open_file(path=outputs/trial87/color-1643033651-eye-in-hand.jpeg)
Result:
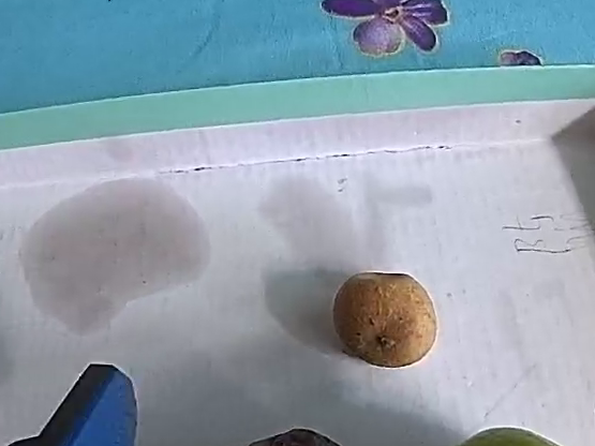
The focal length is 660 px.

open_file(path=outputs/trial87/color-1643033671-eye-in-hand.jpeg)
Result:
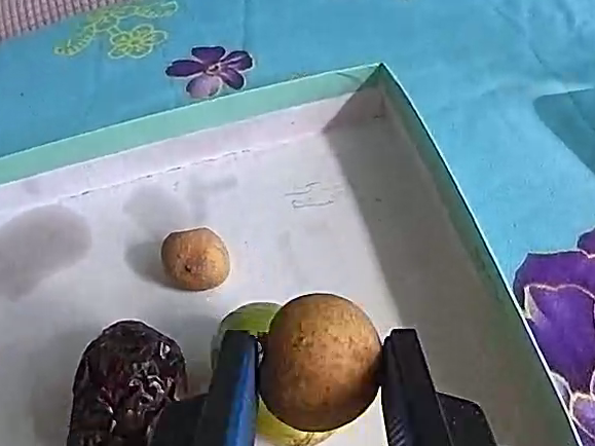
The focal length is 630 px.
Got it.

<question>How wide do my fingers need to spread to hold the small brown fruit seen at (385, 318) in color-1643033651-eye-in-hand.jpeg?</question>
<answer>Around 0.025 m across.</answer>
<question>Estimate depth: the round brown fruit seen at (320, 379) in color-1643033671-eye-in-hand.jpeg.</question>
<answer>0.109 m or so.</answer>
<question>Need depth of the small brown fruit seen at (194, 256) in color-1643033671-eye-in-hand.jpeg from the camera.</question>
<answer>Somewhere near 0.227 m.</answer>
